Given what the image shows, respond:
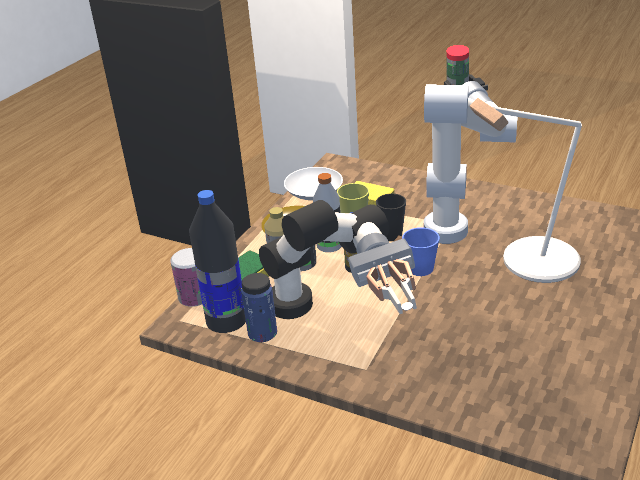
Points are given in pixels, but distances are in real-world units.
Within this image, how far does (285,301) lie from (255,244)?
29.0 cm

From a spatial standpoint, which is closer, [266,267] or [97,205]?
[266,267]

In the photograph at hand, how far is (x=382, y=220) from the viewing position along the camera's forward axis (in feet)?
5.322

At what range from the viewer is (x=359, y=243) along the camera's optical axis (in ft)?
5.122

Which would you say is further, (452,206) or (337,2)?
(337,2)

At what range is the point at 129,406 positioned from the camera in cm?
262.8

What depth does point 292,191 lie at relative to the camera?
85.10 inches

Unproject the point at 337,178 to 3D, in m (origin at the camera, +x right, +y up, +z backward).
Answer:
(0.046, 0.163, -2.181)

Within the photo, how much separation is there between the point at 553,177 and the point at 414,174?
1619 millimetres

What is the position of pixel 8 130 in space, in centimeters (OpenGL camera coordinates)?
(-167.7, 58.9, -443.6)

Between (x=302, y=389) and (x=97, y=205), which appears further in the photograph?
(x=97, y=205)

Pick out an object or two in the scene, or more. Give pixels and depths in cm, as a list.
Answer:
- can [186,278]: 175.3 cm
- jar [259,307]: 162.8 cm

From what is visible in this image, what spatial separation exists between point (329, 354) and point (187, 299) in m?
0.353

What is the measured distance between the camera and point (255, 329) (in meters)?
1.661

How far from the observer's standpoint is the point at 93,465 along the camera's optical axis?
2.433 m

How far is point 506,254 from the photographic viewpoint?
1.855 meters

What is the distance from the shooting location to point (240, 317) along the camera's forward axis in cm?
171.8

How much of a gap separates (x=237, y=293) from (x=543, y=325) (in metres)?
0.626
